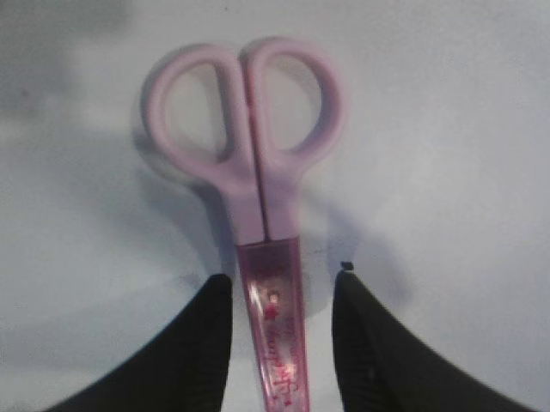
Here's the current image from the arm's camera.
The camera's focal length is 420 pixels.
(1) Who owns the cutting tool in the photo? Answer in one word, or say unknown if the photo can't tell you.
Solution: Unknown
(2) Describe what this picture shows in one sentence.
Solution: A pair of closed scissors with pinkish-purple handles lies on a pale surface, with two dark gripper fingers reaching in from the bottom.
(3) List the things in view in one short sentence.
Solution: A pair of scissors, two dark gripper fingers and a pale surface are in view.
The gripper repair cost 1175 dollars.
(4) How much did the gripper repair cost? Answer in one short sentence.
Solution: The gripper repair cost 1175 dollars.
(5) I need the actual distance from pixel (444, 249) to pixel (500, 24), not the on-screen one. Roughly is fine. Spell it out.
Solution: Sixty-six millimetres
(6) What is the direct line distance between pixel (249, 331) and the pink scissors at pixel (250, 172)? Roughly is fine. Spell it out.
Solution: Fifty-two millimetres
